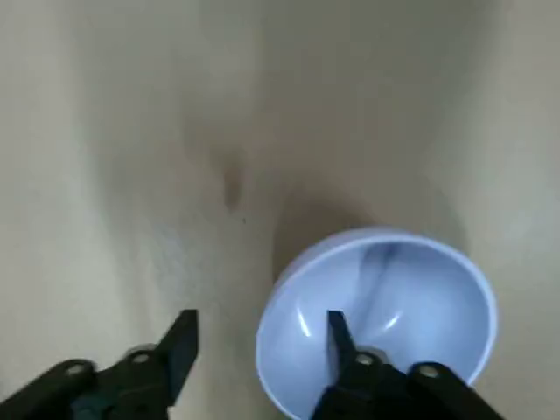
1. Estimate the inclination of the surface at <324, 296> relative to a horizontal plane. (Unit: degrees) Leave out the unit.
3
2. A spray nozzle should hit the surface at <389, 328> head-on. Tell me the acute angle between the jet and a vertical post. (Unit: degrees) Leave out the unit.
21
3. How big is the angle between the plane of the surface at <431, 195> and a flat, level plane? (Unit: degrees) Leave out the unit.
0
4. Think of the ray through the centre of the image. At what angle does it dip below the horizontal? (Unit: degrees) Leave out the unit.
73
